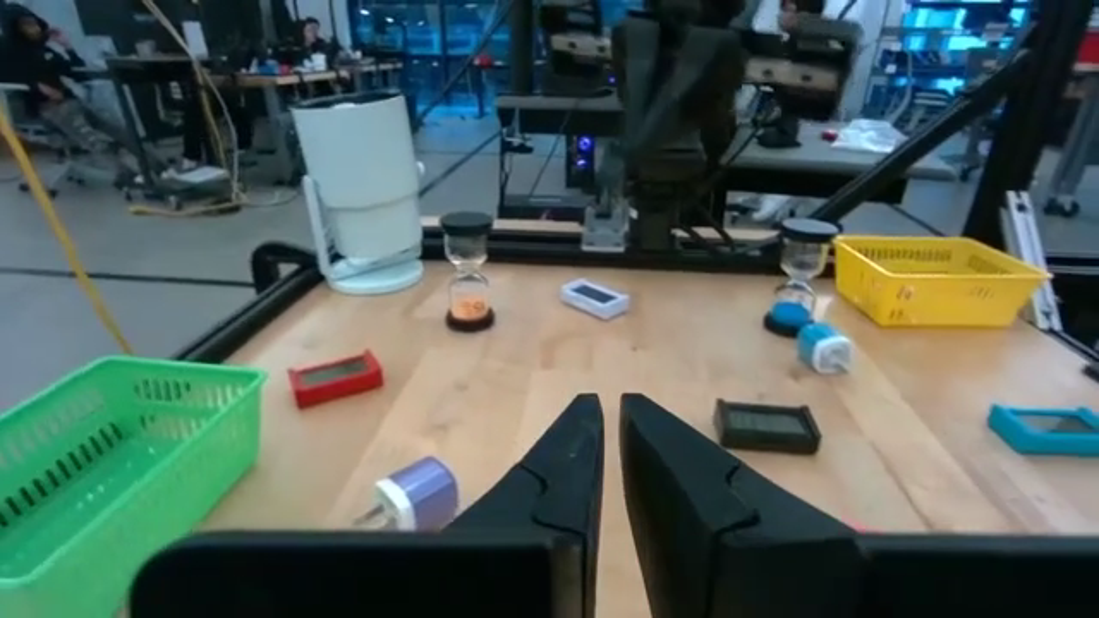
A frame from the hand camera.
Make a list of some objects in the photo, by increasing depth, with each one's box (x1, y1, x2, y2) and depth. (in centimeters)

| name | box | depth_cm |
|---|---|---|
| purple cylindrical timer | [374, 457, 458, 530] | 28.3 |
| green plastic basket | [0, 357, 266, 618] | 33.0 |
| blue rectangular timer | [987, 405, 1099, 457] | 35.4 |
| black rectangular timer | [714, 400, 821, 455] | 36.1 |
| red rectangular timer | [288, 350, 383, 409] | 39.4 |
| hourglass | [764, 218, 840, 338] | 47.4 |
| hourglass | [440, 211, 495, 333] | 48.5 |
| yellow plastic basket | [836, 235, 1049, 328] | 50.1 |
| white cylindrical container | [292, 93, 422, 261] | 52.2 |
| white digital timer | [560, 278, 630, 319] | 56.1 |

